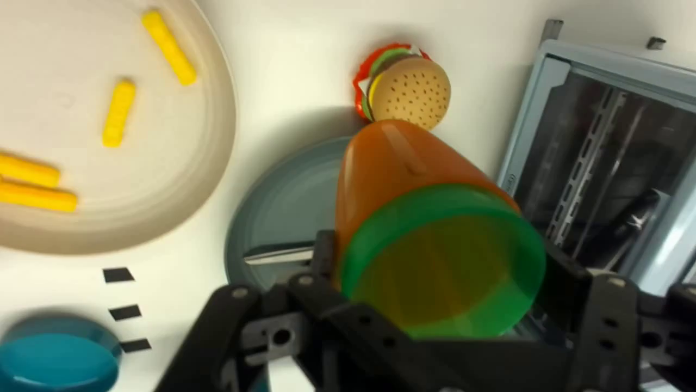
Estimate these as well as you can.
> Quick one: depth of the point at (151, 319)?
Around 42.6 cm.
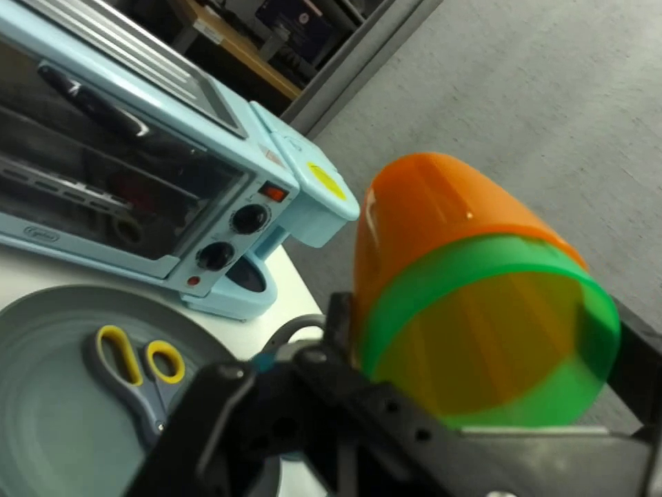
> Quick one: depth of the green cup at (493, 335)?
Around 17.3 cm.
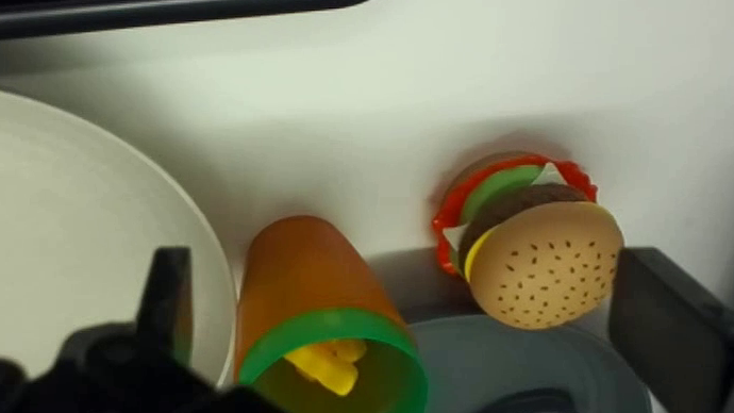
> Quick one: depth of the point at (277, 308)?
Around 31.3 cm.
